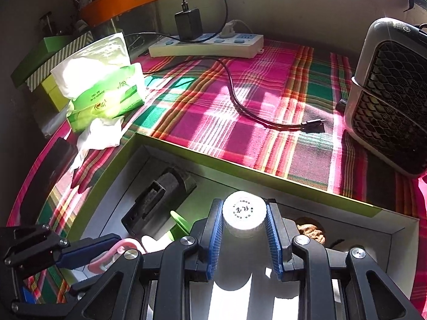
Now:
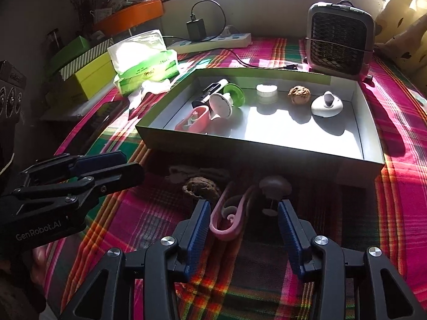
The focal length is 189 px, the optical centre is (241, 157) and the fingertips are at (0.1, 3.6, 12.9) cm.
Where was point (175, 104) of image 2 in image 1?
[111, 197]
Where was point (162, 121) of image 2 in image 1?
[96, 226]
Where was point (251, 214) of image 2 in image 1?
out of view
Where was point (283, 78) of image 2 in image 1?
[281, 190]
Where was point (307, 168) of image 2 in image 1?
out of view
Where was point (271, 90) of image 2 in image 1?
[252, 225]
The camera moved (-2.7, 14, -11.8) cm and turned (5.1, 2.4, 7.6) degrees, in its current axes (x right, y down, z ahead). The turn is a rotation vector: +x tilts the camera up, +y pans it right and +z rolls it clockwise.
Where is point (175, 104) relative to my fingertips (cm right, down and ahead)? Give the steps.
In image 1: (111, 197)
Lens distortion: too large to triangulate
Depth ~ 23.8 cm
Right of the camera ~ -9.0 cm
Down from the camera ~ -7.3 cm
Offset = (right, down, depth) - fingertips = (-9.0, -7.3, 23.8) - (0.1, 3.6, 12.9) = (-9.1, -10.9, 10.9) cm
Between the fingers? no
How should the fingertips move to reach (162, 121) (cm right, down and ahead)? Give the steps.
In image 1: (96, 226)
Lens distortion: too large to triangulate
Depth ~ 21.7 cm
Right of the camera ~ -9.9 cm
Down from the camera ~ -4.5 cm
Offset = (right, down, depth) - fingertips = (-9.9, -4.5, 21.7) - (0.1, 3.6, 12.9) = (-10.0, -8.1, 8.8) cm
Between the fingers? no
